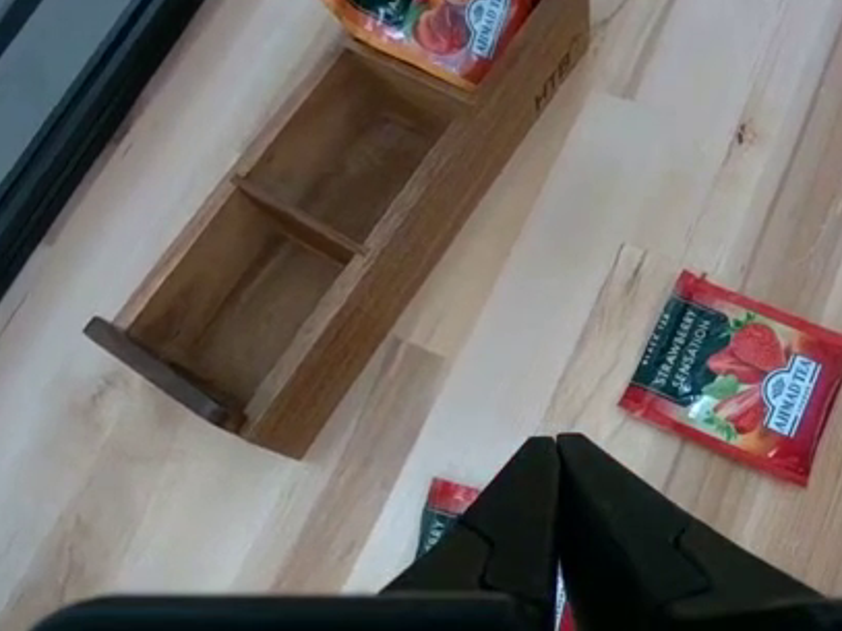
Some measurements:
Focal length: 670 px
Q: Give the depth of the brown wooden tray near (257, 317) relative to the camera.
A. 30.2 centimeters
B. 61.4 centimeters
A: A
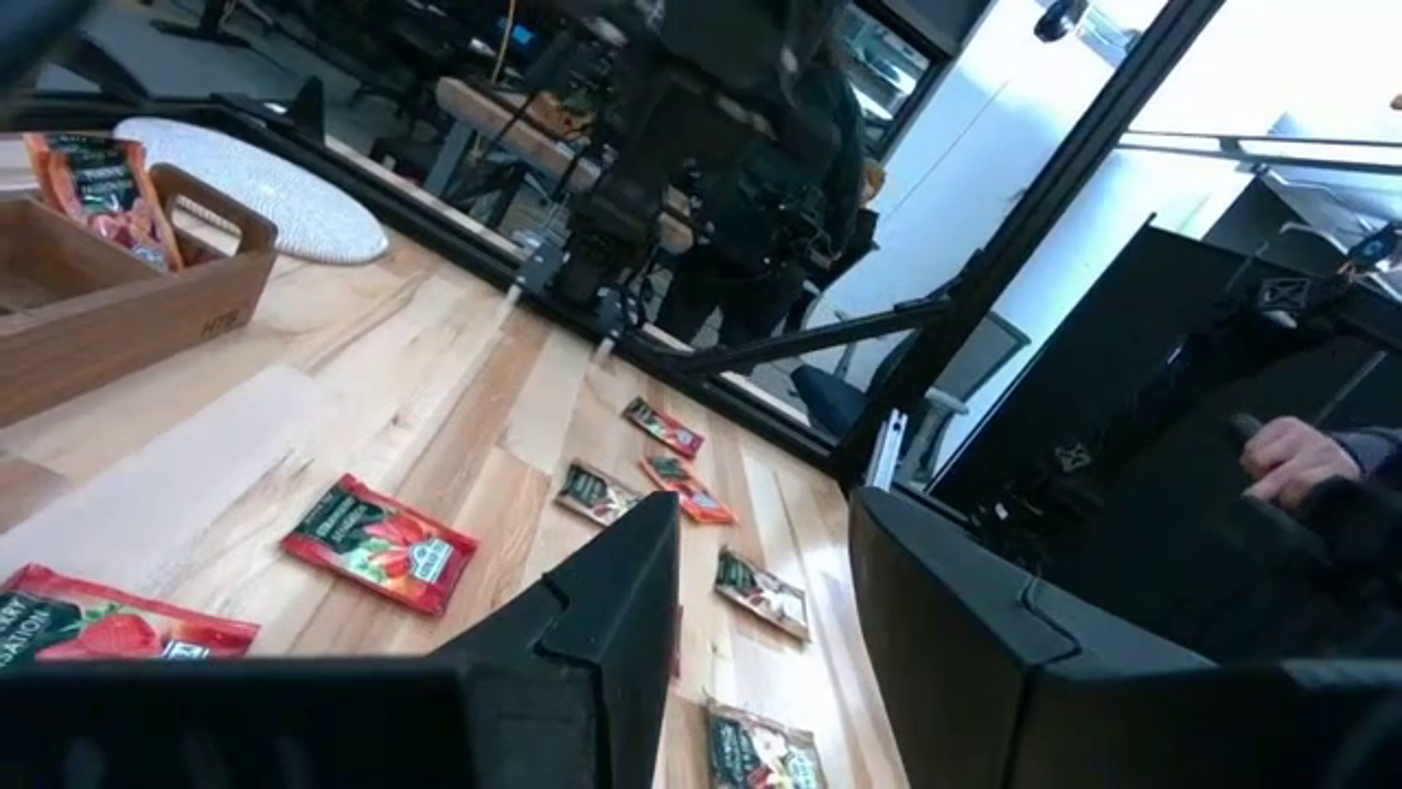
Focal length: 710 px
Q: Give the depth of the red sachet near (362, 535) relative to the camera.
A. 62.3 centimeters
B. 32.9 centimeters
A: B
